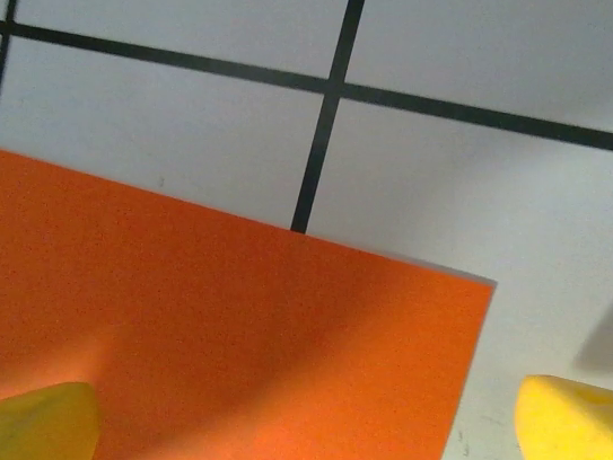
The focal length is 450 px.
Say the depth of the paper seen at column 216, row 348. I need it in m.
The estimated depth of the paper seen at column 216, row 348 from the camera is 0.114 m.
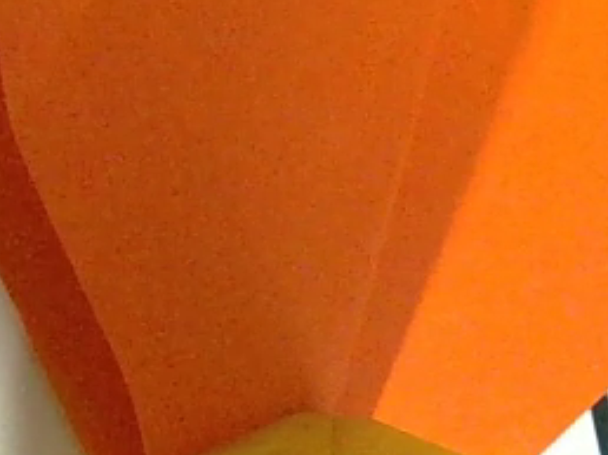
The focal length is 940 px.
Say the depth of the spot at column 578, row 203. I need it in m.
The estimated depth of the spot at column 578, row 203 from the camera is 0.118 m.
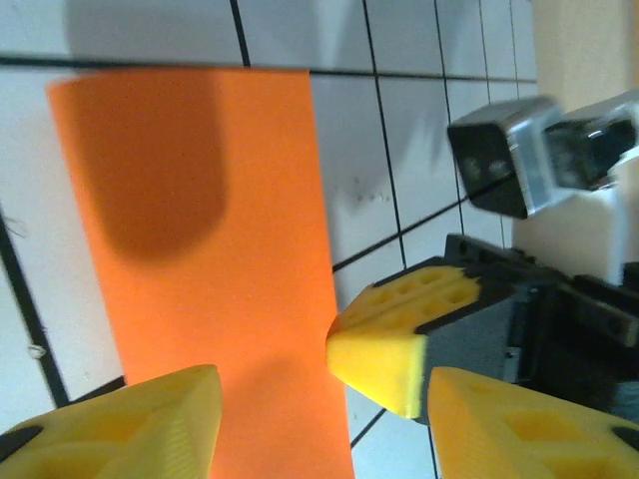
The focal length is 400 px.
Say the depth of the spot at column 324, row 135. I need it in m.
The estimated depth of the spot at column 324, row 135 from the camera is 0.204 m.
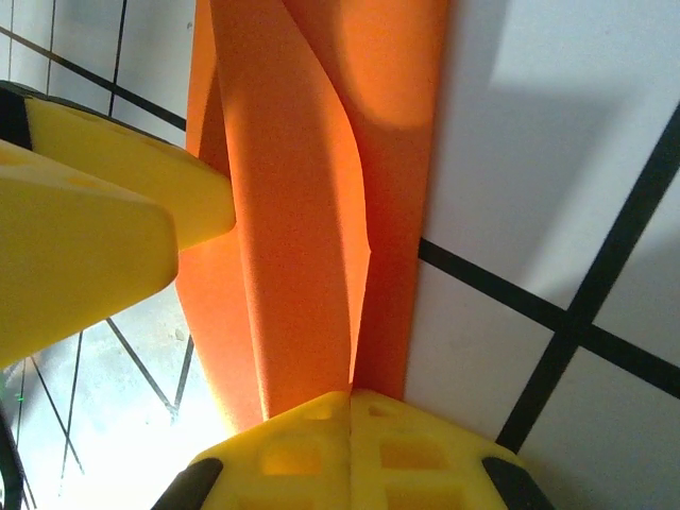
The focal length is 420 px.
Say the depth of the paper plane seen at column 298, row 213. I need it in m.
The estimated depth of the paper plane seen at column 298, row 213 from the camera is 0.100 m.
